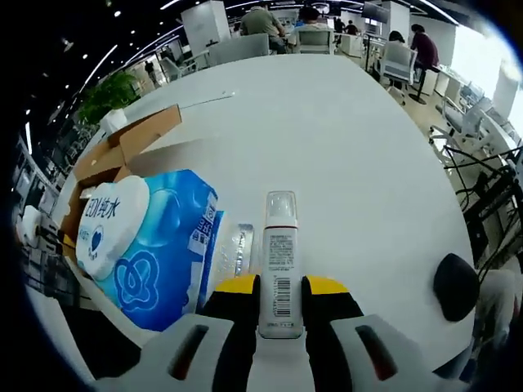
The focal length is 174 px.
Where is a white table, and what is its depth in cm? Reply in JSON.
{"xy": [351, 139], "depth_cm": 25.2}
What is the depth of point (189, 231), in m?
0.093
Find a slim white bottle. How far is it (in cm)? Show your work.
Pixel: (280, 261)
Edge pixels: (263, 265), (299, 265)
Apparent span = 299 - 263 = 36 px
Actual span: about 2.3 cm
Depth = focal length * actual span / apparent span = 174 * 2.3 / 36 = 11.1 cm
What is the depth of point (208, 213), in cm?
11.2
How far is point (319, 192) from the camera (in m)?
0.206
